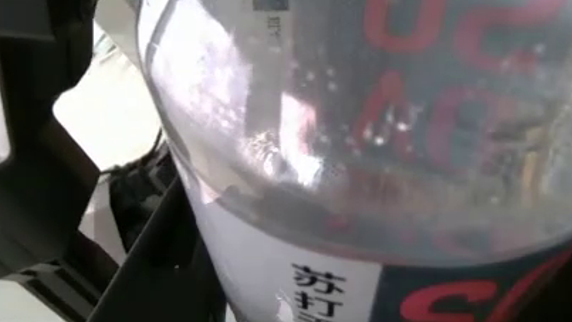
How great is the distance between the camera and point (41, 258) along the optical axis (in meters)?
0.22

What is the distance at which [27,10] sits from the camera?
0.482 ft

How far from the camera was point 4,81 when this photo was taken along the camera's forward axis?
0.539ft

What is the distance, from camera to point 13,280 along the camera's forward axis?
0.23 meters

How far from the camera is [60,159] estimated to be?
21.3cm

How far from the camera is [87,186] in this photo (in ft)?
0.76

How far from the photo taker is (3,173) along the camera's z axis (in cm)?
19.1

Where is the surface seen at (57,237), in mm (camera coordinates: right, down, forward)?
(-105, 35, 221)

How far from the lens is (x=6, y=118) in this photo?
173 millimetres

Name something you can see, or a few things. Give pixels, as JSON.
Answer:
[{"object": "clear bottle", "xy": [423, 105]}]
